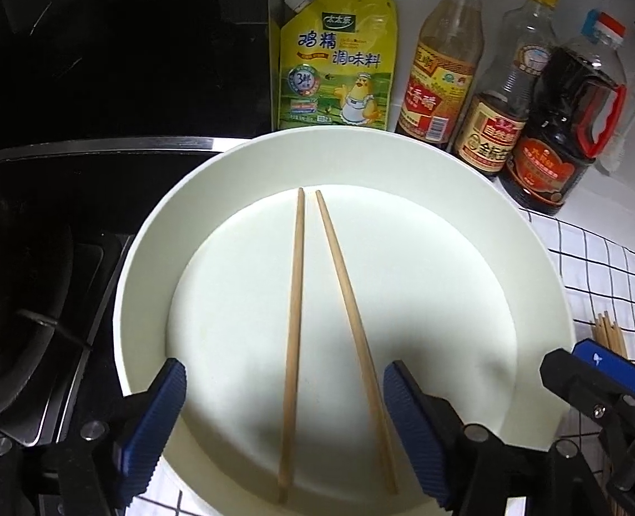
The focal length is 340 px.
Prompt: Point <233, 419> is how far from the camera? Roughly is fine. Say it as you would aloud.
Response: Eighteen centimetres.

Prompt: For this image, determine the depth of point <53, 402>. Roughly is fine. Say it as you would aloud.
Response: Eighteen centimetres.

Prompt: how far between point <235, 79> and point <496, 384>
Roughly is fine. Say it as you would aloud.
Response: Thirty-five centimetres.

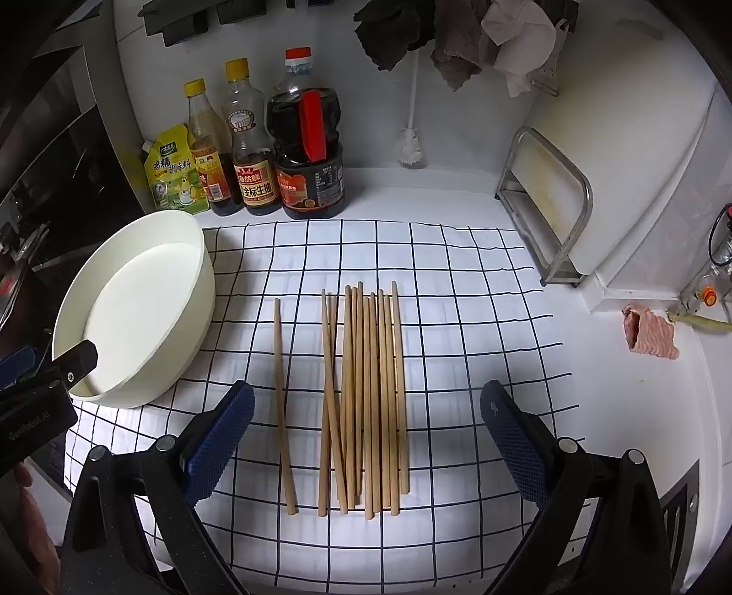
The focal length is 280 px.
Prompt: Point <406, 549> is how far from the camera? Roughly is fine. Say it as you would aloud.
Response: Eighteen centimetres.

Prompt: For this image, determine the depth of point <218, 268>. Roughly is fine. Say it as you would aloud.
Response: Thirty-five centimetres.

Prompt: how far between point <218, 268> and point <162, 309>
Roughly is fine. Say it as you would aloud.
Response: Ten centimetres.

